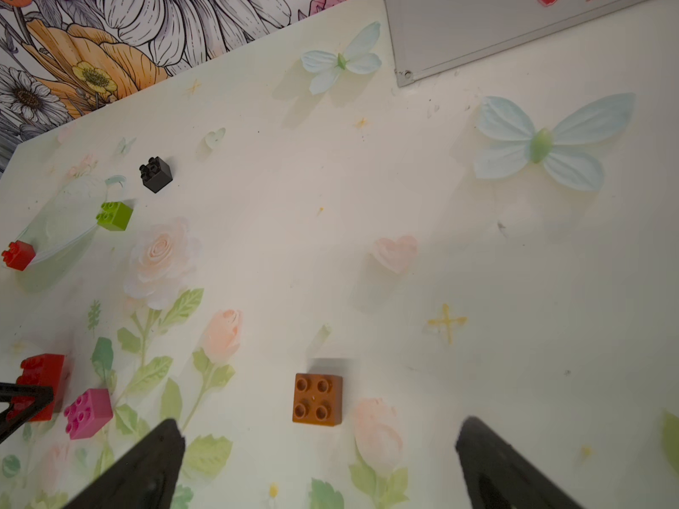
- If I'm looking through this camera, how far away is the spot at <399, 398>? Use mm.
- Roughly 204 millimetres.
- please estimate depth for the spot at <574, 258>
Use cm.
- It's about 20.7 centimetres away.
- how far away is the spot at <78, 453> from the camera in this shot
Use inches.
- I'd say 10.4 inches.
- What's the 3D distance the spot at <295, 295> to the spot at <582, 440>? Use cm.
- It comes to 21.1 centimetres.
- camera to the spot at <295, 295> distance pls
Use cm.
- Roughly 25.9 centimetres.
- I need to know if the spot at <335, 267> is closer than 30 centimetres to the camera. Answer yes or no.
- Yes.
